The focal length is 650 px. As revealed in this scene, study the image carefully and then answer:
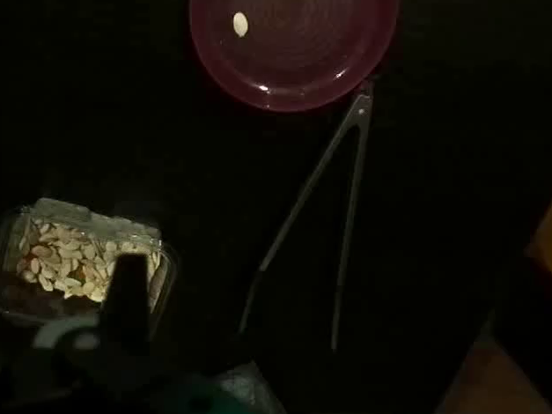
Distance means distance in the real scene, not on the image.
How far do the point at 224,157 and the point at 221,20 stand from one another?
0.14 metres

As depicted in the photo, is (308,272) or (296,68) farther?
(308,272)

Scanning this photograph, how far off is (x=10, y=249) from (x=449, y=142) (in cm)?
45.7

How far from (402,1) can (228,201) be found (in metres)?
0.26

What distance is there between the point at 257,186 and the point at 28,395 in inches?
22.61

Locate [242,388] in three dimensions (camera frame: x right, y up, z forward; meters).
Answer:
(-0.040, -0.212, 0.758)

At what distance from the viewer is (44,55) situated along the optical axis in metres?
0.59

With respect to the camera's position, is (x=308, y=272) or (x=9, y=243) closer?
(x=9, y=243)

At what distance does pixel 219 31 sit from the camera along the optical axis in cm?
59.3

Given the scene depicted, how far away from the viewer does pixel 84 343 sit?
0.11m

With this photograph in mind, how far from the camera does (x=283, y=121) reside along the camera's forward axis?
0.65 meters

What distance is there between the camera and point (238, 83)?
613mm

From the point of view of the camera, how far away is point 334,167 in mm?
672

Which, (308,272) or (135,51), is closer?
(135,51)

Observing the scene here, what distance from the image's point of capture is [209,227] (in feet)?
2.28

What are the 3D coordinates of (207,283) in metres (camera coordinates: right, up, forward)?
(-0.079, -0.087, 0.729)

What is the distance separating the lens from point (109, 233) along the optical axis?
66.1cm

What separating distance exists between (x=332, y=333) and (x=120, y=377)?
0.69 metres

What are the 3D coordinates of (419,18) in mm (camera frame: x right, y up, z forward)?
(129, 172, 612)

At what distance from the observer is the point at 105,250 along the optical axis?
2.164 feet

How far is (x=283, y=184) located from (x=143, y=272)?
1.769 ft
